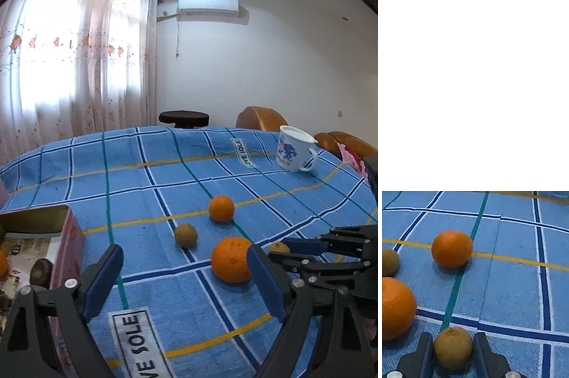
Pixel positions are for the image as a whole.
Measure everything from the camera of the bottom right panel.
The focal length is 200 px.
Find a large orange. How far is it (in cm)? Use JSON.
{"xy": [384, 308], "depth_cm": 12.1}
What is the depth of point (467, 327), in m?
0.14
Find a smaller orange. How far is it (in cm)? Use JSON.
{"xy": [452, 248], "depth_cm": 16.8}
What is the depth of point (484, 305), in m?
0.15
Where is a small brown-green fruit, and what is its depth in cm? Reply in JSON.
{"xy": [453, 347], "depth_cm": 11.1}
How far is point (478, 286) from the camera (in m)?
0.17
